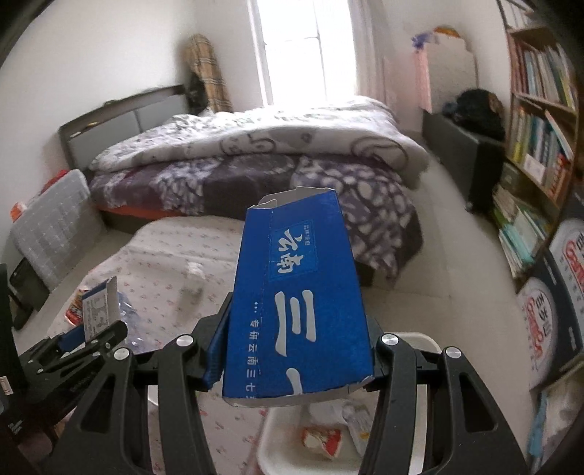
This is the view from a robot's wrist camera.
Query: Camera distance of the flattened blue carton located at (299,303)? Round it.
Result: About 9 cm.
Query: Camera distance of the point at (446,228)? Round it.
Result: About 81 cm.
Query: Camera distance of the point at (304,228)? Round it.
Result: About 12 cm.
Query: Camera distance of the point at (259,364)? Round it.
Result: About 7 cm.
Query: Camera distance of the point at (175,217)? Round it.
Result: About 64 cm.
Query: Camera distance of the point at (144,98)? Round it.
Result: About 152 cm.
